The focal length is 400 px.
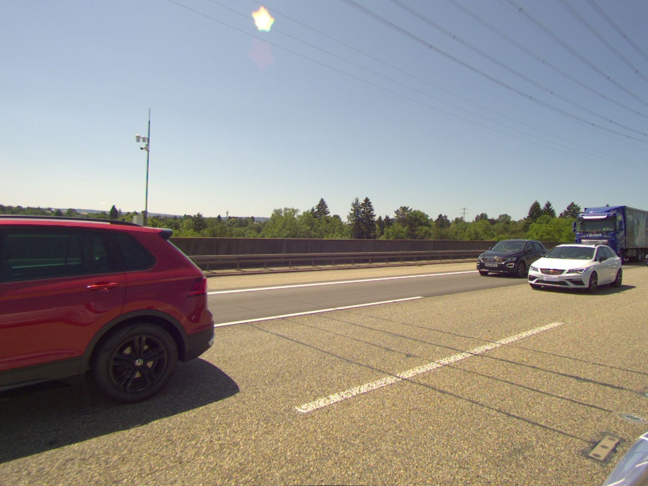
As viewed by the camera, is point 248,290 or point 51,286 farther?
point 248,290

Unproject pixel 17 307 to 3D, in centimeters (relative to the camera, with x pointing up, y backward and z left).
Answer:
(-47, -311, 234)

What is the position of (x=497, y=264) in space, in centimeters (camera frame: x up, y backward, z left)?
(-85, -1643, -713)

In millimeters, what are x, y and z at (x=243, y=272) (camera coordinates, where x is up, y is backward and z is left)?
(-1144, -16247, 3240)

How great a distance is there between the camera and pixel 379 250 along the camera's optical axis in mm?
23761

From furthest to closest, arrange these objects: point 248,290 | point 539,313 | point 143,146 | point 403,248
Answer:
1. point 403,248
2. point 143,146
3. point 248,290
4. point 539,313

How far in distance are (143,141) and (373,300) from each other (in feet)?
35.4

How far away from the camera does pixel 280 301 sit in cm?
944

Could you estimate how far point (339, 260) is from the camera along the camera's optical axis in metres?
21.8

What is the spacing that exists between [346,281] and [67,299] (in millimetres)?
11555

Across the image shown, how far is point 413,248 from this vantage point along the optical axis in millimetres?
25713

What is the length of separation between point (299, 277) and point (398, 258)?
11.0 metres

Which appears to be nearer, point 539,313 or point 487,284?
point 539,313

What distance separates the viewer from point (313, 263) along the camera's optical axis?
20556mm

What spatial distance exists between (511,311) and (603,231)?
23675 millimetres

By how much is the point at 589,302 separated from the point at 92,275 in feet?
34.5

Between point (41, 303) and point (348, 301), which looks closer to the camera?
point (41, 303)

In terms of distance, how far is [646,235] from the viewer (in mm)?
30394

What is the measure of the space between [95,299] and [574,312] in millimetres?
8837

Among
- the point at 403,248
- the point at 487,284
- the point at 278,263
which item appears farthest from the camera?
the point at 403,248

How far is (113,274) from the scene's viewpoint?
3602mm

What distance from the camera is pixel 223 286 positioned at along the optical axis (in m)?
12.4

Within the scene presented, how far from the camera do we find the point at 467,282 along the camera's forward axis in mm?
13932
